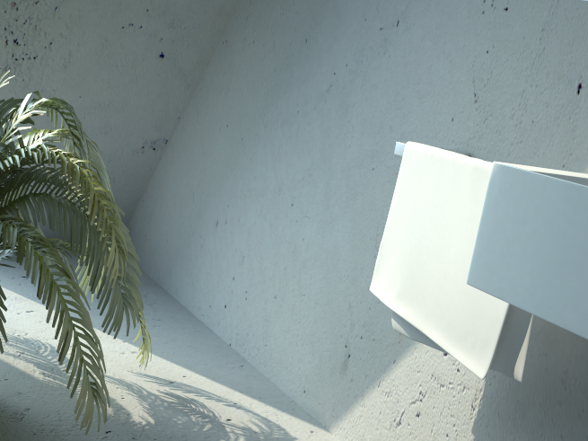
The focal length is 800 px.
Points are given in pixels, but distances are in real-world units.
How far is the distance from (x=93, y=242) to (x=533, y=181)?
112 centimetres

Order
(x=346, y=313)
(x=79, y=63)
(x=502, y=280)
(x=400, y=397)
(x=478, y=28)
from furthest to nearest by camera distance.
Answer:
(x=79, y=63)
(x=346, y=313)
(x=400, y=397)
(x=478, y=28)
(x=502, y=280)

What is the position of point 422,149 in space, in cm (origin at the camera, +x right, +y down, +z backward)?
(27, -15, -169)

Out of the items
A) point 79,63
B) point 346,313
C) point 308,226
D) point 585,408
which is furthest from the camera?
point 79,63

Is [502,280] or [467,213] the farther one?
[467,213]

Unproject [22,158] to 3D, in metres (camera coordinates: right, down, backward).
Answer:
(-0.64, -0.15, -1.91)

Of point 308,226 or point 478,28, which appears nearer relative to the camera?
point 478,28

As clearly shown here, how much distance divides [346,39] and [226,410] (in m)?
1.13

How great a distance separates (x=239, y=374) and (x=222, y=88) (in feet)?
3.53

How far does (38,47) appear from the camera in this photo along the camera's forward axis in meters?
2.81

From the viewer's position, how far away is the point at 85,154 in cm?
231

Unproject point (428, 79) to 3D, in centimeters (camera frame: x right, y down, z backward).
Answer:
(34, -36, -199)

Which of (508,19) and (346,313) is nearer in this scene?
(508,19)

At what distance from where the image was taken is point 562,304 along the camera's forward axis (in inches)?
44.1

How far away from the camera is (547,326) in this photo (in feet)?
5.37

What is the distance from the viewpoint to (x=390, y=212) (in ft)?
5.80

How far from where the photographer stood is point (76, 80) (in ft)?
9.78

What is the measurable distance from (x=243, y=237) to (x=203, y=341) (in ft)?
1.29

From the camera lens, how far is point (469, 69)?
1872 millimetres

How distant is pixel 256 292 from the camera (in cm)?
268

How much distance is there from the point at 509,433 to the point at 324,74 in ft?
3.93

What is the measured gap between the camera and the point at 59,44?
283 centimetres

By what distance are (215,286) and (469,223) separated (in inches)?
60.9
